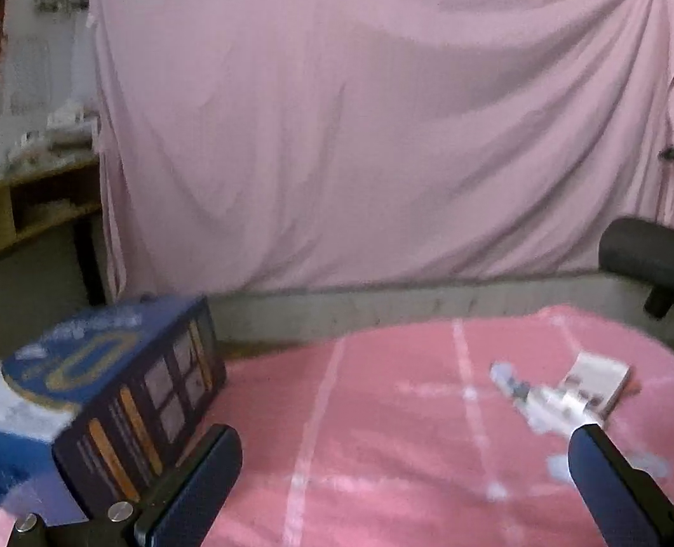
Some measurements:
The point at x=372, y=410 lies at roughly 234 mm from the camera.
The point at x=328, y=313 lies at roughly 1231 mm from the camera.
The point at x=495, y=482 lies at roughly 162 mm from the camera.
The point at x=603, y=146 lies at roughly 871 mm from the camera.
